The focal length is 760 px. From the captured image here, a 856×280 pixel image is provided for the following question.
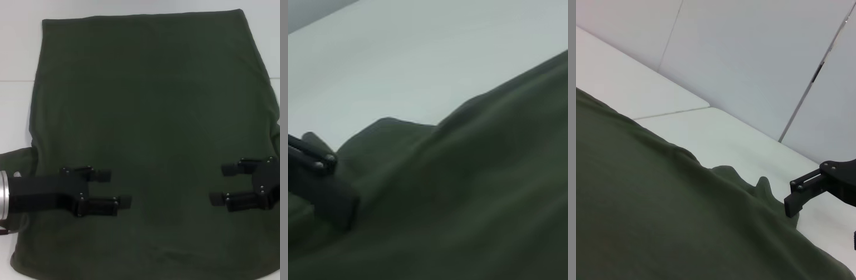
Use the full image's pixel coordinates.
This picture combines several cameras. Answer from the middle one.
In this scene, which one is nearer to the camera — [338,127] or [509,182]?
[509,182]

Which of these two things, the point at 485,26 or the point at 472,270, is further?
the point at 485,26

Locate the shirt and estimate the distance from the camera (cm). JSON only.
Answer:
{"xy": [538, 248], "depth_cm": 41.0}

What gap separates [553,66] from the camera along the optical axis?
0.568 metres

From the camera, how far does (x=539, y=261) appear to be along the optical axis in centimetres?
40.1

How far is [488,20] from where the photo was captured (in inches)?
26.52

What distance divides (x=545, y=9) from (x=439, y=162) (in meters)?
0.219

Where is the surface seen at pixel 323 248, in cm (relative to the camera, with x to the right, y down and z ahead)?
(-6.3, 6.5, 45.4)

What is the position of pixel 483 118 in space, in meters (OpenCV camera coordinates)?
(0.038, -0.015, 0.534)

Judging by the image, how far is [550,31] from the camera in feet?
2.033

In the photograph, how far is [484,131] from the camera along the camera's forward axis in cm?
51.9

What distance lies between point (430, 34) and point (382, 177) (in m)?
0.222

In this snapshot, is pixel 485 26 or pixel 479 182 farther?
pixel 485 26

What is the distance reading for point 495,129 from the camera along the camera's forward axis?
519 millimetres

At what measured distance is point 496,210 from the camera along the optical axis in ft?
1.461

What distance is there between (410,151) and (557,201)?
0.395 ft

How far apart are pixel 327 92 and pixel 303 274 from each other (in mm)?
241

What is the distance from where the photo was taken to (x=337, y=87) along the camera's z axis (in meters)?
0.650
